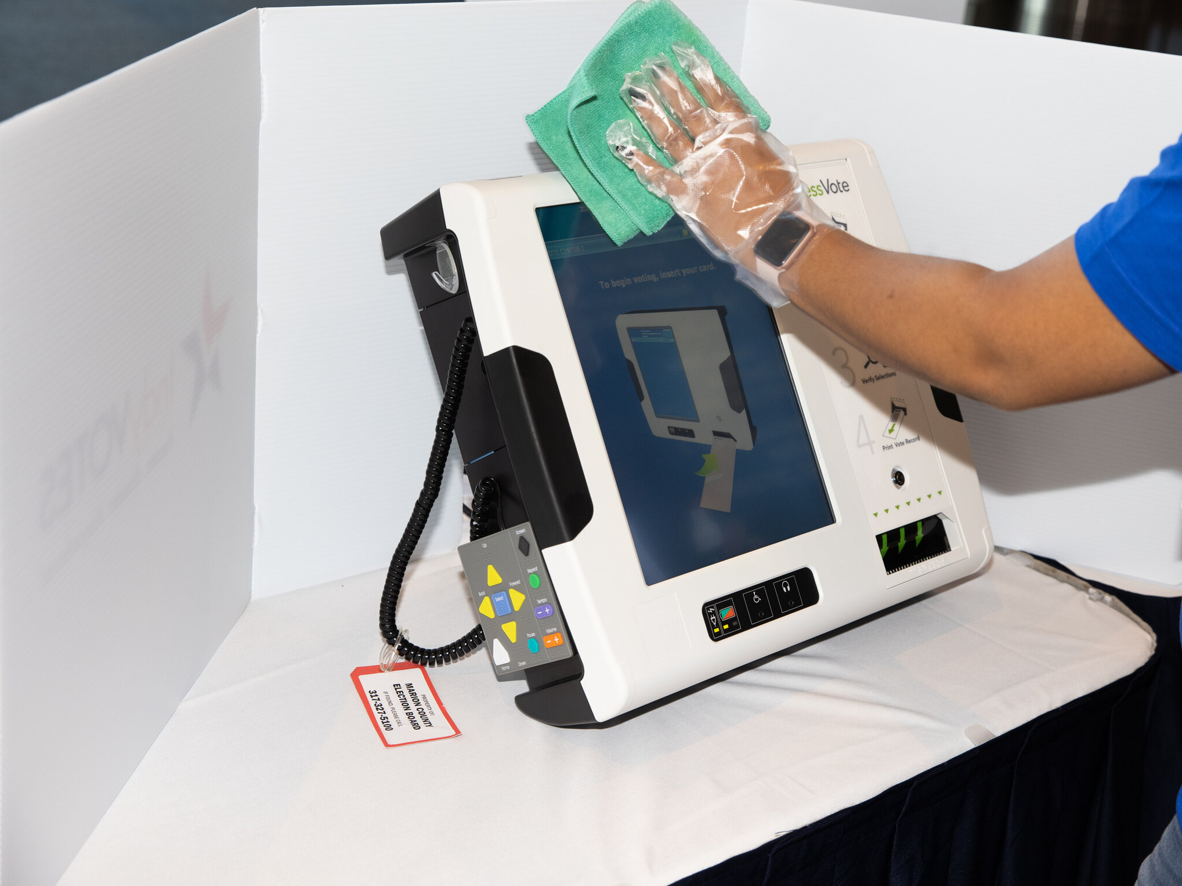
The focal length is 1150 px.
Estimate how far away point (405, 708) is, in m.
0.919
